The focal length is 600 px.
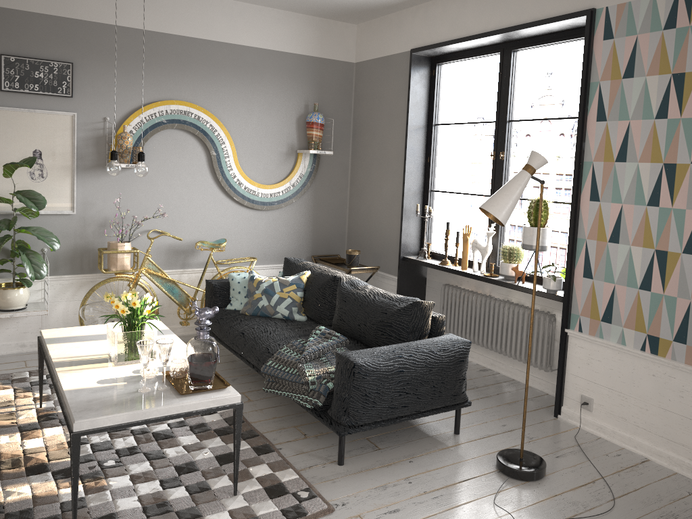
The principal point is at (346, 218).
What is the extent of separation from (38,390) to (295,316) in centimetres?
177

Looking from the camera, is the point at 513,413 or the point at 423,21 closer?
the point at 513,413

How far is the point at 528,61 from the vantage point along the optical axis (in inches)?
1706

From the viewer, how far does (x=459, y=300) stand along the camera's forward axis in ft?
16.8

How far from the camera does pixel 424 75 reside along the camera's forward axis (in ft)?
17.4

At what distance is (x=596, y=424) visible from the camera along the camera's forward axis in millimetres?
3703

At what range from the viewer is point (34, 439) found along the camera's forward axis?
3245 mm

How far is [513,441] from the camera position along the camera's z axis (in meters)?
3.55

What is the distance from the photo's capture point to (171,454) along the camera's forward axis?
3166 millimetres

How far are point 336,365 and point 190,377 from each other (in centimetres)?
80

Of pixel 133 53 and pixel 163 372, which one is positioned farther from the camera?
pixel 133 53

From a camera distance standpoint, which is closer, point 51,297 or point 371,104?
point 51,297

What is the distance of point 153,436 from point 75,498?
3.06 ft

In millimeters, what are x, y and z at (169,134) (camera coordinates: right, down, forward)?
(-1515, -727, 5146)

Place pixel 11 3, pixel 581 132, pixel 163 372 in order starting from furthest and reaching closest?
pixel 11 3
pixel 581 132
pixel 163 372

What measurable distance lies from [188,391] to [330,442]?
3.44 ft

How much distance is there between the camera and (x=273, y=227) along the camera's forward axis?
5754 millimetres

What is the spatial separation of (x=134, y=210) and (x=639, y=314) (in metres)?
3.89

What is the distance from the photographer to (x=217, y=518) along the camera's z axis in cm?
261

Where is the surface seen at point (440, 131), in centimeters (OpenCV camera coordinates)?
(87, -80, 549)

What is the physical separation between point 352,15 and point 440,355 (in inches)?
140

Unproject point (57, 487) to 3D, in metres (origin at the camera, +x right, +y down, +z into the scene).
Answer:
(-1.34, 1.25, 2.79)

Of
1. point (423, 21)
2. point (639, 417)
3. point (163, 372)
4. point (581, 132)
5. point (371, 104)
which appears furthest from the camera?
point (371, 104)
